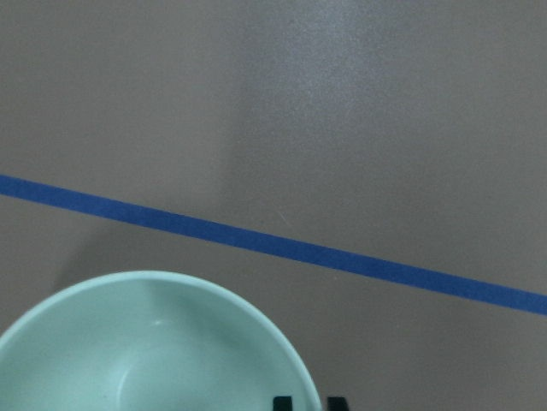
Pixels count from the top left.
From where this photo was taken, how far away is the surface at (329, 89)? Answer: 20.7 centimeters.
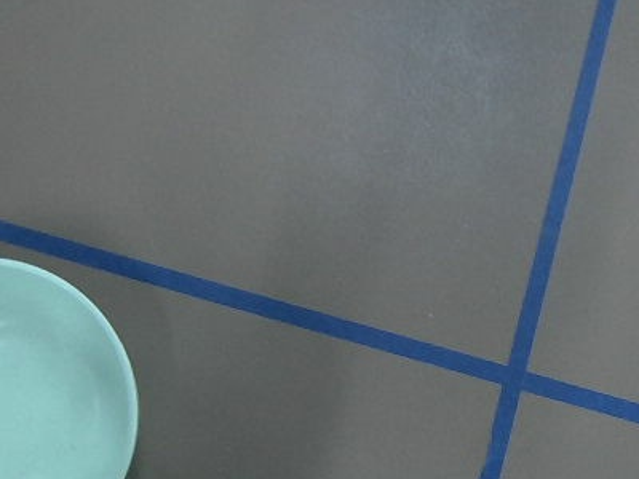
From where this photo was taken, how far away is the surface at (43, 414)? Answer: 36.6 centimeters.
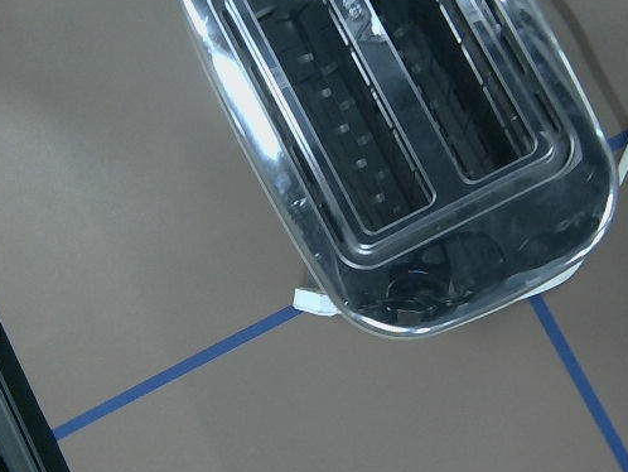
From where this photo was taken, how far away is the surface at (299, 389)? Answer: 45.8 centimeters.
